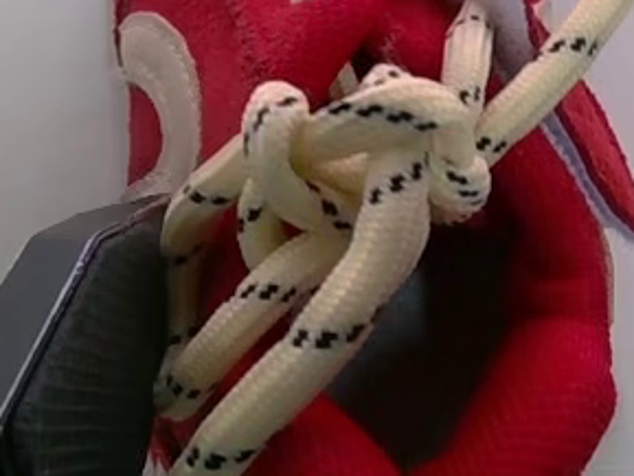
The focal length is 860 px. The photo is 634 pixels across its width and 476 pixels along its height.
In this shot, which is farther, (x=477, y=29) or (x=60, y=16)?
(x=60, y=16)

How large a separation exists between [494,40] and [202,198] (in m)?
0.037

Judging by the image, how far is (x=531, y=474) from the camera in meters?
0.087

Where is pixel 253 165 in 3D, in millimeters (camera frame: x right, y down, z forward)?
(-6, -7, 80)

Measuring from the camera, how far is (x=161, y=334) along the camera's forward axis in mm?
90

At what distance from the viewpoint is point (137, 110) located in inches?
4.82

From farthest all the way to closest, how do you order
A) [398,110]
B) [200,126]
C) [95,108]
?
[95,108] → [200,126] → [398,110]

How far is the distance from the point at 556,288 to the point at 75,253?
0.175 feet

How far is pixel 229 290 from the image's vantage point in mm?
91

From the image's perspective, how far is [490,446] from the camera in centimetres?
8.9

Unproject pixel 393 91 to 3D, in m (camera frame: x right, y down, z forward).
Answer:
(0.007, -0.013, 0.075)

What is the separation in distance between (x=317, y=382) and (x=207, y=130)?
3.7cm

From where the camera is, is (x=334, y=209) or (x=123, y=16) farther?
(x=123, y=16)

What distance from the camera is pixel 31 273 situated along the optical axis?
0.075 meters

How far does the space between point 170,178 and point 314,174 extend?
0.034 meters

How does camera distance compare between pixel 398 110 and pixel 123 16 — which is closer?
pixel 398 110

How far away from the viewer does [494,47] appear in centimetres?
9.5

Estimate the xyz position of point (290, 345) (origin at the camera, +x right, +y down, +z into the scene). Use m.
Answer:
(-0.002, 0.009, 0.077)

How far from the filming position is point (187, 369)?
0.285ft

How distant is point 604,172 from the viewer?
13.6 cm

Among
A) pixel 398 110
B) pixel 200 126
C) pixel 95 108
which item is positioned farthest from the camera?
pixel 95 108

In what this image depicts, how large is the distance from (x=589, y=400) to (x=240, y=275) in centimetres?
4.0
